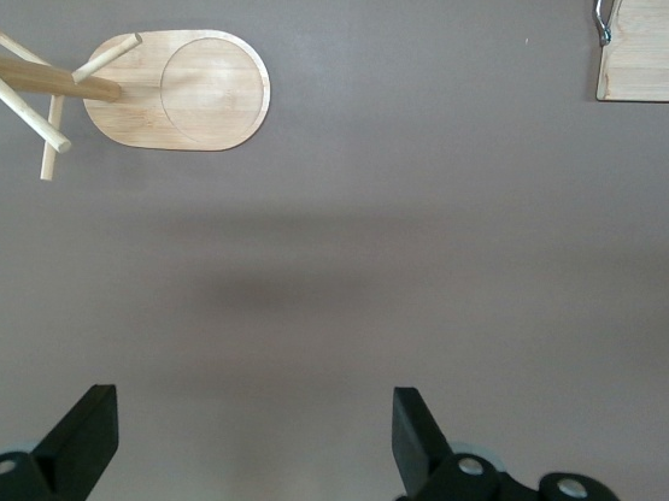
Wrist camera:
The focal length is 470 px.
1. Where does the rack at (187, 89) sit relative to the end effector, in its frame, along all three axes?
left: 4.1 inches, up: 6.9 inches, forward: 15.2 inches
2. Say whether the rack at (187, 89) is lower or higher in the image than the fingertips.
higher
